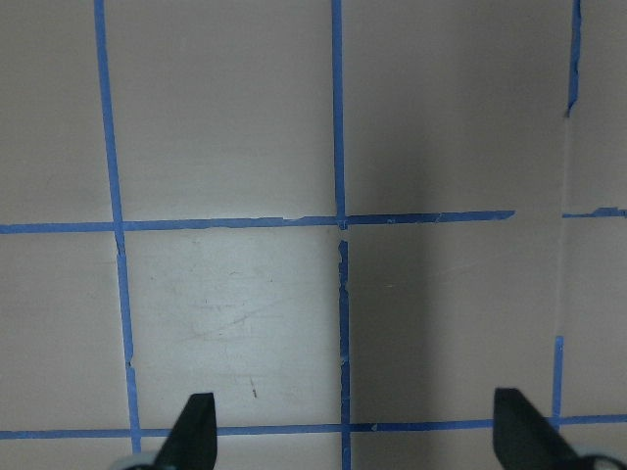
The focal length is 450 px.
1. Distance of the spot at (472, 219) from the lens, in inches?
Roughly 19.2 inches.
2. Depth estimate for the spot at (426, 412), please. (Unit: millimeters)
It's about 519 millimeters away.
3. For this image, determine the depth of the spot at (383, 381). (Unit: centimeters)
51.4 centimeters or so.
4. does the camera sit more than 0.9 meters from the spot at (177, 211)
No
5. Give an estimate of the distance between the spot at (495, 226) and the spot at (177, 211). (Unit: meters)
That's roughly 0.341 meters.
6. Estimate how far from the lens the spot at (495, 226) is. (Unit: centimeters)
The depth is 49.0 centimeters.
